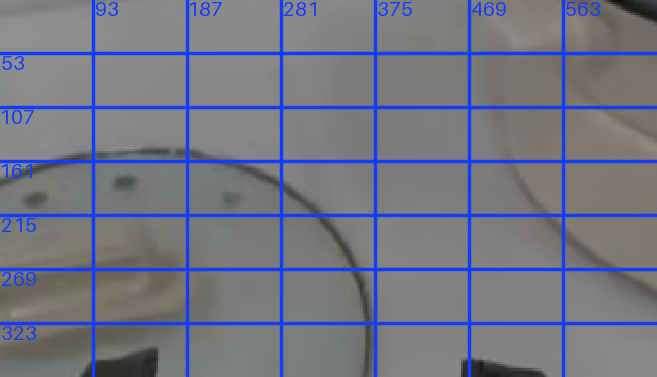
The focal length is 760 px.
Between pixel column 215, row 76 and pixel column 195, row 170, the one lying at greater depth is pixel column 215, row 76.
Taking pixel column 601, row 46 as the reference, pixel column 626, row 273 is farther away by 56 millimeters.
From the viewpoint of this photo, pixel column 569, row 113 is 375 millimeters away.
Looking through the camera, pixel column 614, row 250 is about 387 millimeters away.
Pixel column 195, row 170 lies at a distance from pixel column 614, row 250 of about 235 millimeters.
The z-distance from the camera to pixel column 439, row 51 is 565 millimeters.
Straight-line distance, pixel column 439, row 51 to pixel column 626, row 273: 238 millimeters.
